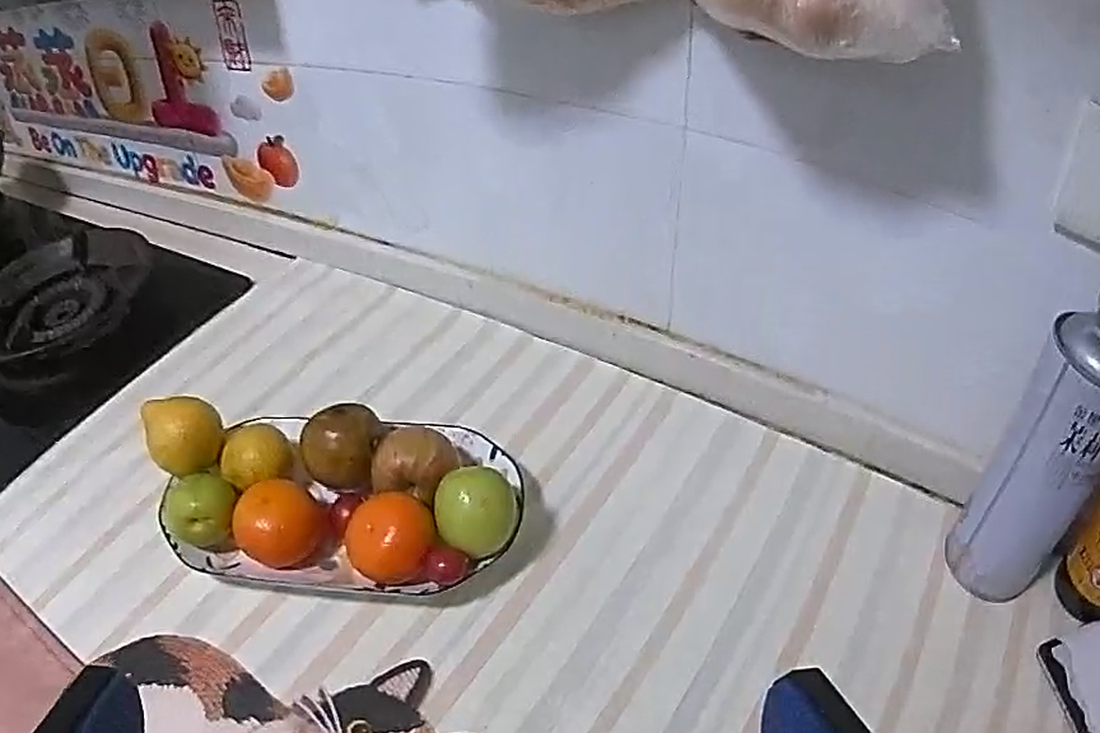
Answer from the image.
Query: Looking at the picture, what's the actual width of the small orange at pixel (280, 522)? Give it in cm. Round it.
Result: 6 centimeters
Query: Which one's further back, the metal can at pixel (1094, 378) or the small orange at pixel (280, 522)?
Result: the small orange
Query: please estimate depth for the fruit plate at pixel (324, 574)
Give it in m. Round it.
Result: 0.55 meters
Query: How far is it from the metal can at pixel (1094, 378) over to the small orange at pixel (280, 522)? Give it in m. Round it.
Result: 0.54 meters
